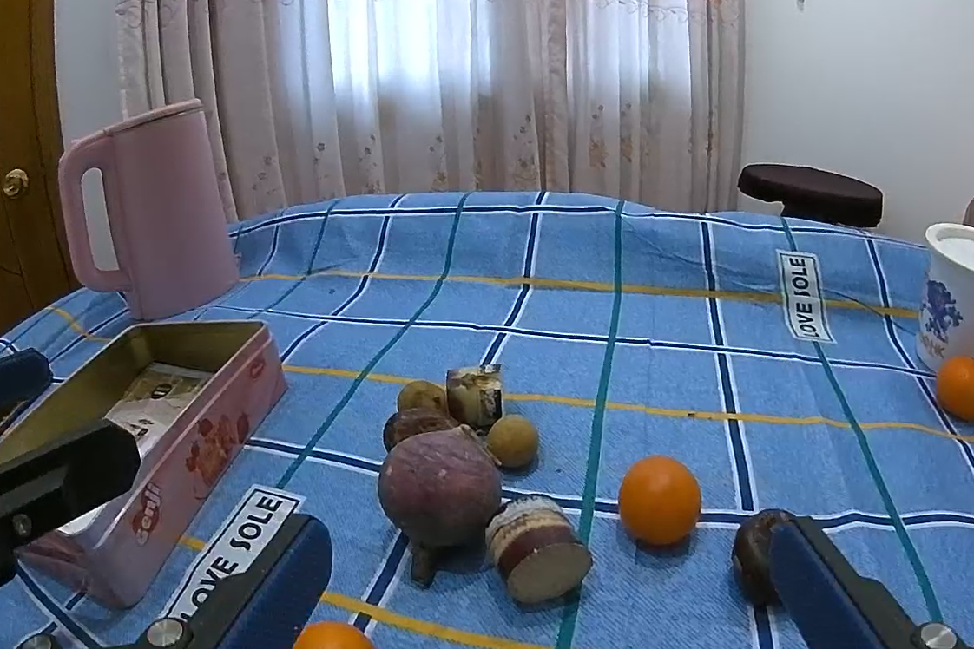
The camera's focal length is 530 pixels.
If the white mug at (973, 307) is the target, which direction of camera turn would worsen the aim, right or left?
Left
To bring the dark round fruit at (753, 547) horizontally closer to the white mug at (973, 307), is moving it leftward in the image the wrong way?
Yes
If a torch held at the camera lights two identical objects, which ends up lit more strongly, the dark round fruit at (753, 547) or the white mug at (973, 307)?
The dark round fruit
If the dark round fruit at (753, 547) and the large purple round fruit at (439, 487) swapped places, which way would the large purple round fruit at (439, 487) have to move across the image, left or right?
Right
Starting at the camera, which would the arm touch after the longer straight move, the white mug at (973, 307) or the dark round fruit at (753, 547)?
The white mug
